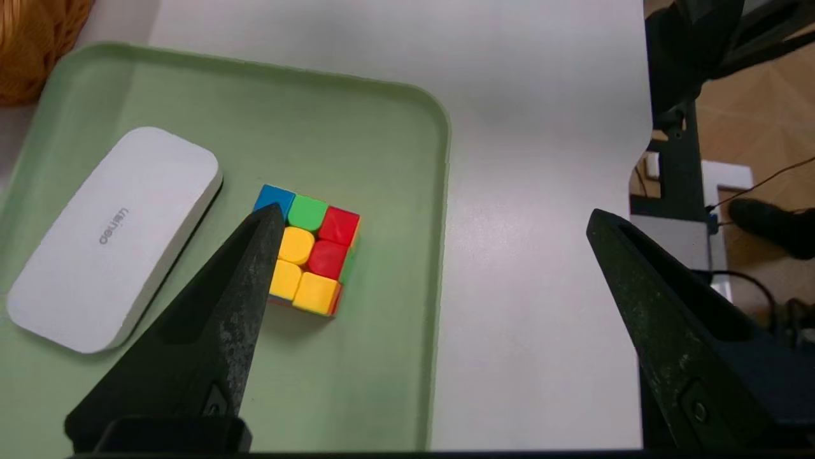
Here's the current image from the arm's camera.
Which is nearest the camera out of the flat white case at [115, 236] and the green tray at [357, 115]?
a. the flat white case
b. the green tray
a
